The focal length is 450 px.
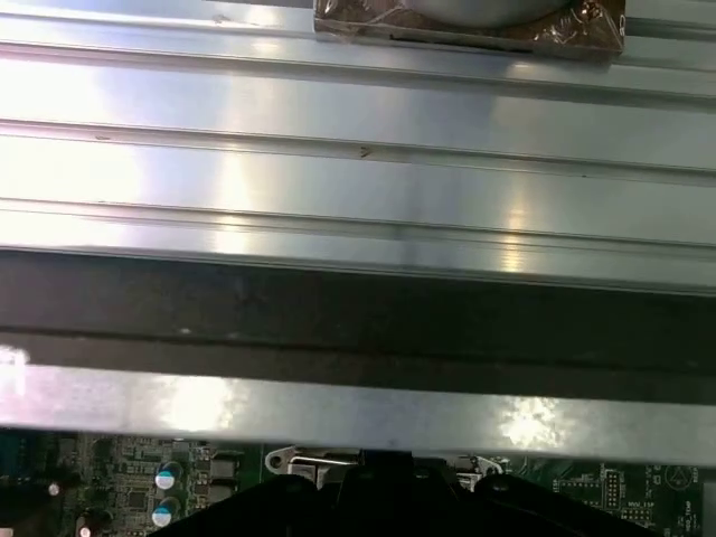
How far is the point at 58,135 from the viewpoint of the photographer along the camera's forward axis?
221mm

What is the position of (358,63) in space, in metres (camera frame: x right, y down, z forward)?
(0.002, -0.109, 0.229)

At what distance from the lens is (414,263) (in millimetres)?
228

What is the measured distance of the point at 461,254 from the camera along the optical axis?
0.23 metres

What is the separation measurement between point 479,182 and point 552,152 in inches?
1.64

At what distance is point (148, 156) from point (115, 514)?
0.17 m

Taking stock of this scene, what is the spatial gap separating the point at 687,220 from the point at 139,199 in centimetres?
28.4

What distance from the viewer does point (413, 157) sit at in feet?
0.75

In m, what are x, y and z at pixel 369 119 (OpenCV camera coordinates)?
(0.007, -0.079, 0.228)

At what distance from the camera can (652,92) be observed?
23.2 centimetres

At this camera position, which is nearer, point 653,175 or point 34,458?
point 34,458

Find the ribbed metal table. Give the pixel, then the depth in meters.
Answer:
(358, 168), 0.227 meters

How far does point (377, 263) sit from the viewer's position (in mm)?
228

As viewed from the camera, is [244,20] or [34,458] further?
[244,20]

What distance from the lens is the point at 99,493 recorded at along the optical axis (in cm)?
18.8

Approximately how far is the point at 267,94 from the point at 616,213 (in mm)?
191

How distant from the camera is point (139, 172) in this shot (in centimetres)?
22.2
